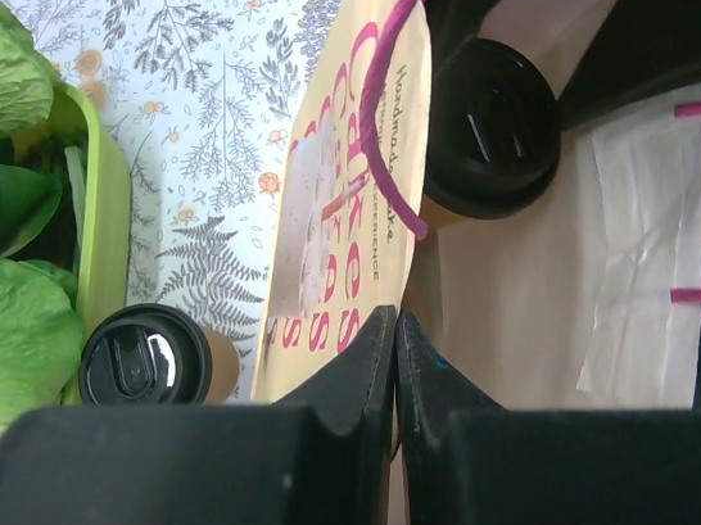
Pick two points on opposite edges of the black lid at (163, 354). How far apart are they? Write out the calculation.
True size ≈ 7.9 cm
Edge pixels: (84, 354), (209, 354)
Size in the image = 209 − 84 = 125 px
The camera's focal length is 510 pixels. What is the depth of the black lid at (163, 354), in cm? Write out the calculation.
Distance = focal length × true size ÷ size in the image = 510 × 7.9 ÷ 125 = 32.2 cm
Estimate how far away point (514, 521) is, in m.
0.029
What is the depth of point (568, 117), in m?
0.232
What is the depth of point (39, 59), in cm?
36.2
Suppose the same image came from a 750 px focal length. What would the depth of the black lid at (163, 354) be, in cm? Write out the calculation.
Distance = focal length × true size ÷ size in the image = 750 × 7.9 ÷ 125 = 47.4 cm
